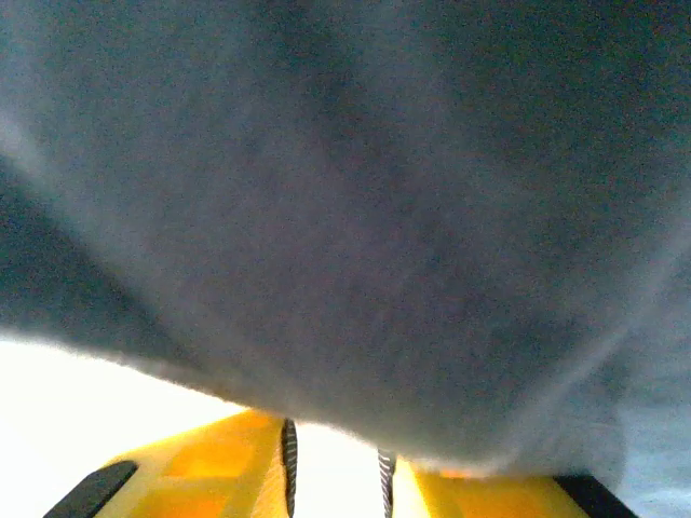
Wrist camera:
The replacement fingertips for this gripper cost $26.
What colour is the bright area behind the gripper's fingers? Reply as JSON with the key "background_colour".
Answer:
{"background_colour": "white"}
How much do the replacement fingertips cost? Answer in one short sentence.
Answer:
The replacement fingertips cost $26.
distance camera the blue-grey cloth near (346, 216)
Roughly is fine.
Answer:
0.06 m
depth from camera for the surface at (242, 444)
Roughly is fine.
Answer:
0.07 m
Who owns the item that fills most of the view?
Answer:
I can't tell from the photo who owns it.
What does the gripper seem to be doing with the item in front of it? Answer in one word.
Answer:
Handling
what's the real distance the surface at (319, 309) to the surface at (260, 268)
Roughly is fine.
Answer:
0.01 m
